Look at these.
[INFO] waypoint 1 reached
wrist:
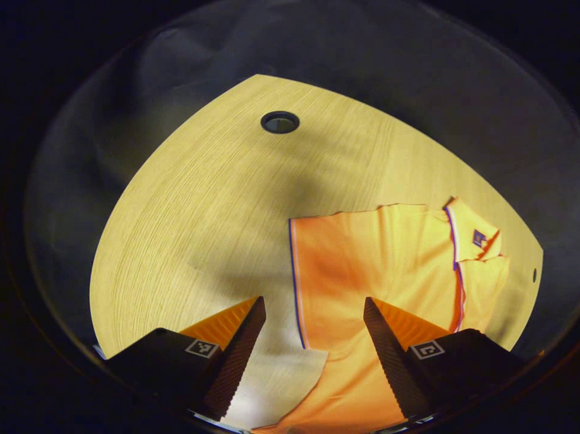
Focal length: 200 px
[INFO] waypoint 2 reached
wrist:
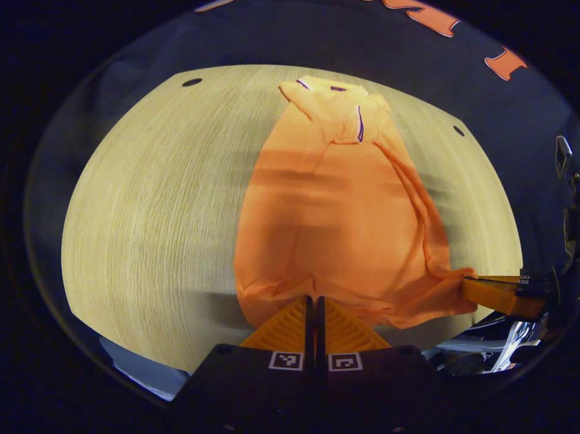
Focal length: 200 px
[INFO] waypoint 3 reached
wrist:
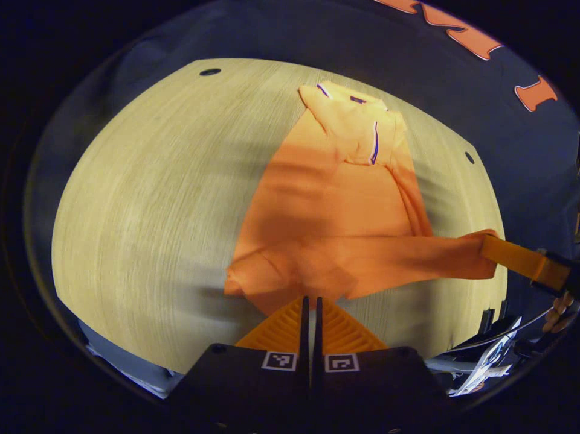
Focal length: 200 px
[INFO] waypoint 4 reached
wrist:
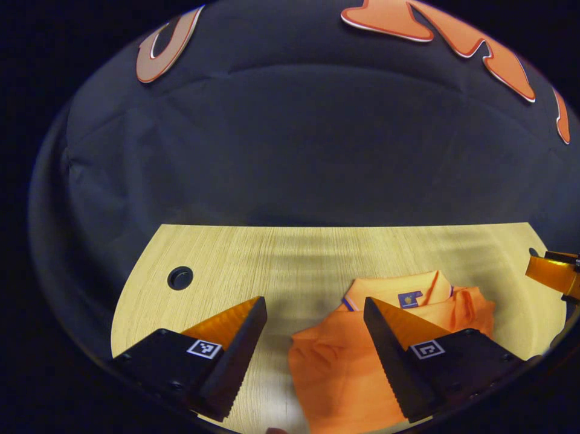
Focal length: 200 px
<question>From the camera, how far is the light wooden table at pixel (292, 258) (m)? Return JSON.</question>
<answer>{"result_m": 0.322}</answer>
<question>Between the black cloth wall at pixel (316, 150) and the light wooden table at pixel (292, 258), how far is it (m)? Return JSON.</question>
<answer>{"result_m": 0.202}</answer>
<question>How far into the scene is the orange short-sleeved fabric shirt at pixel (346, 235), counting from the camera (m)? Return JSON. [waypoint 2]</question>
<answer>{"result_m": 0.216}</answer>
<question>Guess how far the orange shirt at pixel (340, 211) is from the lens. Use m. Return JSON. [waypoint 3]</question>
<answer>{"result_m": 0.248}</answer>
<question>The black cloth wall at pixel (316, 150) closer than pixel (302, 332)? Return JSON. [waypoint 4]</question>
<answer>{"result": false}</answer>
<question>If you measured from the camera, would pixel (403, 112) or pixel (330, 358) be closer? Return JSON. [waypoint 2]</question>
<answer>{"result": "pixel (330, 358)"}</answer>
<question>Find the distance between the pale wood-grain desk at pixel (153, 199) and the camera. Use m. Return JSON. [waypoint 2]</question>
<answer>{"result_m": 0.218}</answer>
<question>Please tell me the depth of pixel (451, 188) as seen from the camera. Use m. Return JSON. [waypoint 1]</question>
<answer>{"result_m": 0.237}</answer>
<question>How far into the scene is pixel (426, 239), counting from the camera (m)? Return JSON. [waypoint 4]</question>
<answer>{"result_m": 0.314}</answer>
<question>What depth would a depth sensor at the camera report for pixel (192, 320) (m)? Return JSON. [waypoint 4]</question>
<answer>{"result_m": 0.231}</answer>
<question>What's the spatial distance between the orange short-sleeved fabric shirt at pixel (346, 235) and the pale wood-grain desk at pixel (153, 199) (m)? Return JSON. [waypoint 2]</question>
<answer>{"result_m": 0.262}</answer>
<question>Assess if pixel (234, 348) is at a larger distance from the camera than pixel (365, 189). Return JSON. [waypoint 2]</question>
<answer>{"result": false}</answer>
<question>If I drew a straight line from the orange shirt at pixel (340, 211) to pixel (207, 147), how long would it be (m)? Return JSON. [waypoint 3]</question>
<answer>{"result_m": 0.222}</answer>
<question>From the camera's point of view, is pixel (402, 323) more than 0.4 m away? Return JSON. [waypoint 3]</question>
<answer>{"result": false}</answer>
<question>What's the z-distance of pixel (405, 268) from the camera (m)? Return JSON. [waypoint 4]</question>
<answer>{"result_m": 0.273}</answer>
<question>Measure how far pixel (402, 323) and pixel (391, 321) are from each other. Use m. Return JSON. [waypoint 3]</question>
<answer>{"result_m": 0.022}</answer>
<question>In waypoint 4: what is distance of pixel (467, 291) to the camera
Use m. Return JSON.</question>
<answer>{"result_m": 0.194}</answer>
